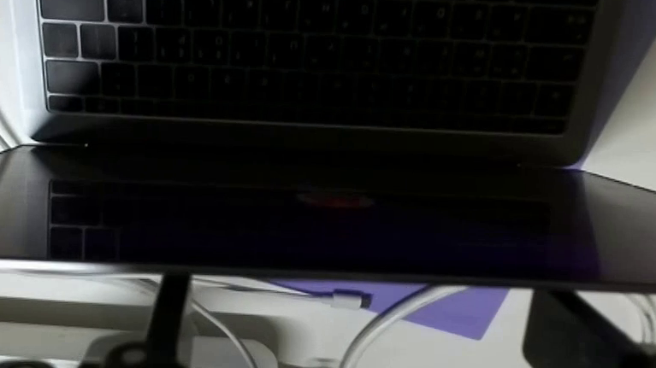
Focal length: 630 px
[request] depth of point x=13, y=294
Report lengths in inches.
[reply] 14.4 in.
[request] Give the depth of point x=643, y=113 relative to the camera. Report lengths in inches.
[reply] 14.6 in.
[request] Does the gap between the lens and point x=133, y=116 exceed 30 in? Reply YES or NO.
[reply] NO.
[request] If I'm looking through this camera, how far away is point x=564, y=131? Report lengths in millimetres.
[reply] 357 mm.
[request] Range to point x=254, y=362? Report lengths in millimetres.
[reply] 352 mm.
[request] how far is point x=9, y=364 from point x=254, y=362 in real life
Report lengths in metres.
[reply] 0.263 m.
